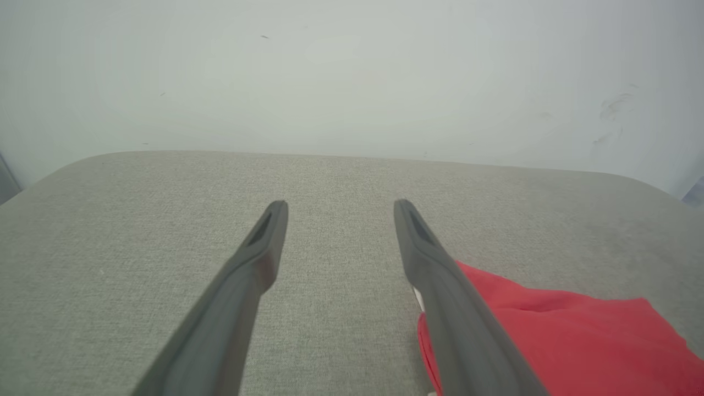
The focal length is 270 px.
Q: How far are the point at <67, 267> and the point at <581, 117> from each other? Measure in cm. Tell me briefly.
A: I get 95.0 centimetres.
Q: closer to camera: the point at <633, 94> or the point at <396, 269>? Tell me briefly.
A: That would be the point at <396, 269>.
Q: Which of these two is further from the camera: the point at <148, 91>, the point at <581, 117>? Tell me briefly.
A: I'd go with the point at <581, 117>.
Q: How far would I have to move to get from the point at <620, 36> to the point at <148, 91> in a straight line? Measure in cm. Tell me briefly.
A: About 100.2 centimetres apart.
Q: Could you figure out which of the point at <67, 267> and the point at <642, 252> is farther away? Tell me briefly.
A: That would be the point at <642, 252>.
